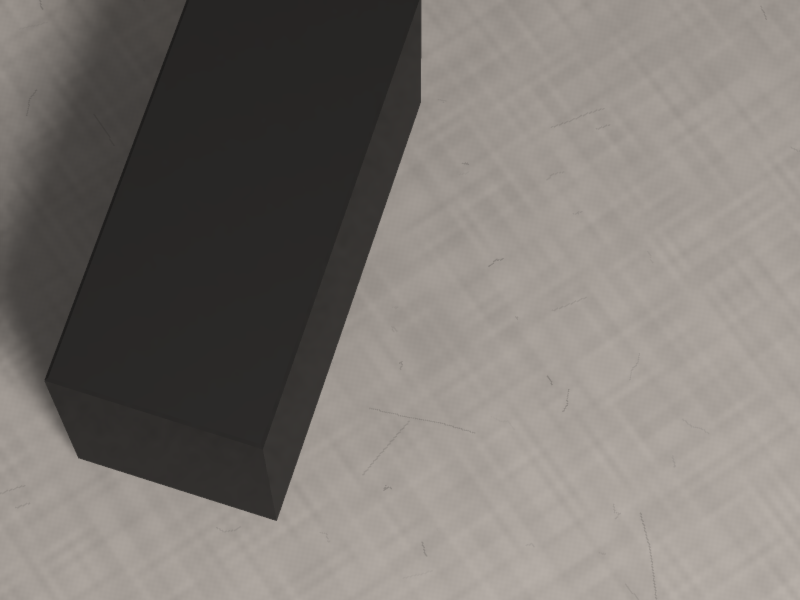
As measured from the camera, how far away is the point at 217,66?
68.6 cm

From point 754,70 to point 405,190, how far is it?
97 mm

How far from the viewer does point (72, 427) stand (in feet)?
2.300

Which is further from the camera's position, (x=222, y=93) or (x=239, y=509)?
(x=239, y=509)

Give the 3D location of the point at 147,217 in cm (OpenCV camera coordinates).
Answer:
(-5.8, -1.9, 67.5)

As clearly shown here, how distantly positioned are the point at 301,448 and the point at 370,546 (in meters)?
0.030

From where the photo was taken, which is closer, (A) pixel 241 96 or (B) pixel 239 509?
(A) pixel 241 96

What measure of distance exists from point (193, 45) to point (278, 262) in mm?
57

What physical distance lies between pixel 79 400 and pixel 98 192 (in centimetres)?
9.7

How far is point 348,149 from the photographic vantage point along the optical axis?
2.231ft

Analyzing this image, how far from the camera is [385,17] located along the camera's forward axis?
0.690 m

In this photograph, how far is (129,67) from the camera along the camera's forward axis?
76.4 cm

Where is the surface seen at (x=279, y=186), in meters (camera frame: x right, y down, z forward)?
(-0.028, -0.026, 0.677)

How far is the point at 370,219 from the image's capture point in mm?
729

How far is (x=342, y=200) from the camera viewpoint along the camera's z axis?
2.219ft

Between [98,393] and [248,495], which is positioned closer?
[98,393]

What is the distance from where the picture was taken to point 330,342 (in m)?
0.724
